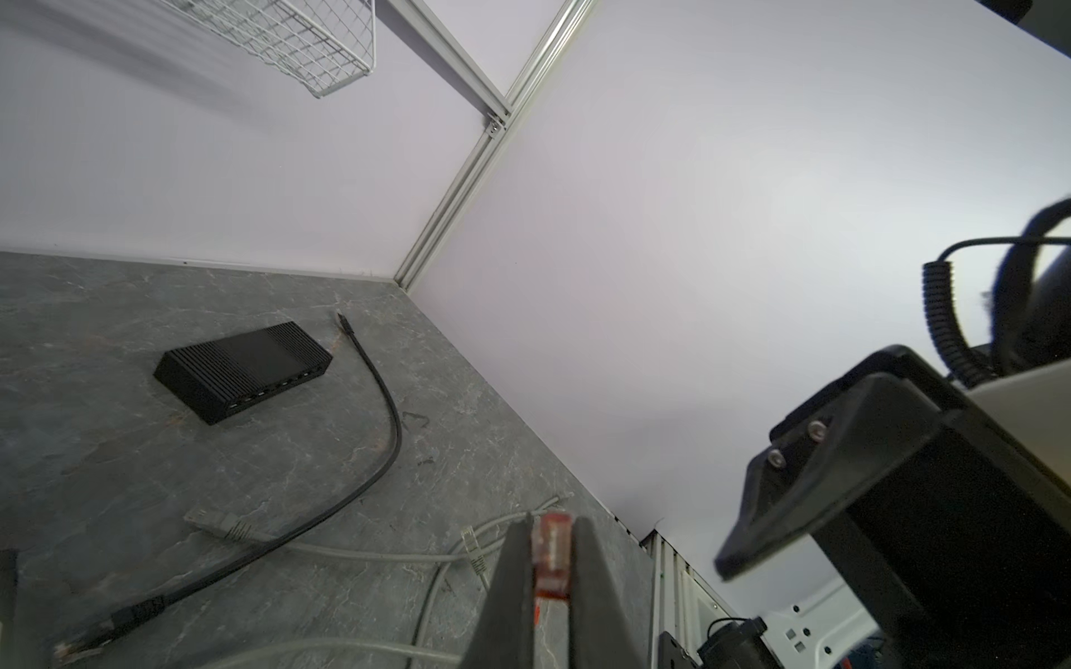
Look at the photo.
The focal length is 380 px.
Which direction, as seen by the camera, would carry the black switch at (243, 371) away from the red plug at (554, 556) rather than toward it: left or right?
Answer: Left.
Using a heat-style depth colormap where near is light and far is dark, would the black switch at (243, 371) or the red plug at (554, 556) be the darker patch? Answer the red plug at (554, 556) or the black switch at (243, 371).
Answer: The black switch.
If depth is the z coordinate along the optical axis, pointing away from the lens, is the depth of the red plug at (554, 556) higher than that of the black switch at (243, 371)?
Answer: No.
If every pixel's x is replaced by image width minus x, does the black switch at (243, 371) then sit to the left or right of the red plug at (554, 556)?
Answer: Right.
